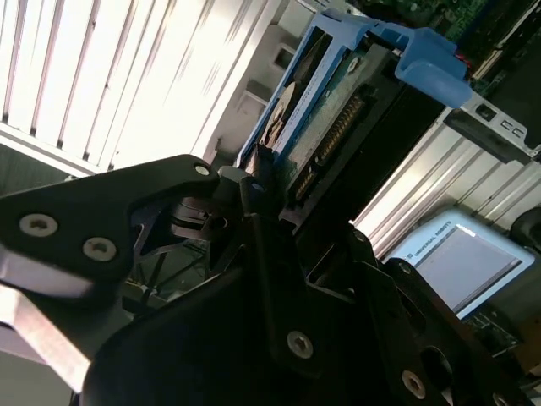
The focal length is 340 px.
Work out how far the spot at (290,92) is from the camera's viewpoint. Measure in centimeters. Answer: 17.8 centimeters.
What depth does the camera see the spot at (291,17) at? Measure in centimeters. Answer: 41.4 centimeters.
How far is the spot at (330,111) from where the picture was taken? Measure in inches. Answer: 4.6 inches.
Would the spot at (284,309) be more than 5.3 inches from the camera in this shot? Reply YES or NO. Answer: NO.
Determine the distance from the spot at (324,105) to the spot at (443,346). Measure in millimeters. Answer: 89 millimeters.
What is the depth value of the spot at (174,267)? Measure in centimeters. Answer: 161.0 centimeters.
